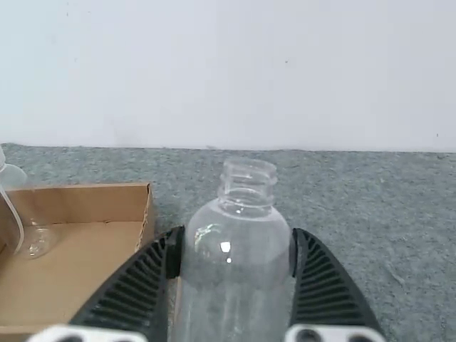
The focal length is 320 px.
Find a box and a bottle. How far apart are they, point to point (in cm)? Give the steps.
Box: at (102, 224), depth ≈ 35.7 cm
Bottle: at (235, 292), depth ≈ 11.7 cm
Difference in the image plane ≈ 14.8 cm
Depth difference = 35.7 − 11.7 = 24.0 cm
Distance = √(difference in the image plane² + depth difference²) = √(14.8² + 24.0²) = 28.2 cm
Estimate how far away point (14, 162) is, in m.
0.451
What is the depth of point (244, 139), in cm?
47.8
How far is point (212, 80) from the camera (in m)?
0.425
